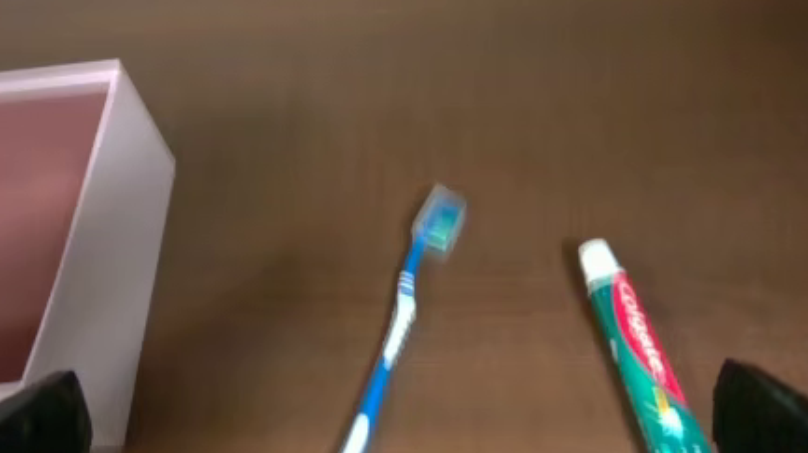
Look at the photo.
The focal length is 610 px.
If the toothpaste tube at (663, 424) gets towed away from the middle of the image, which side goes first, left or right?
Right.
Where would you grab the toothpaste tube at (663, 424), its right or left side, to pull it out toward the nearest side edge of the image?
Right.
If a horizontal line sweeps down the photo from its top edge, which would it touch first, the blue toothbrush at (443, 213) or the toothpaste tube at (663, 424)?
The blue toothbrush.
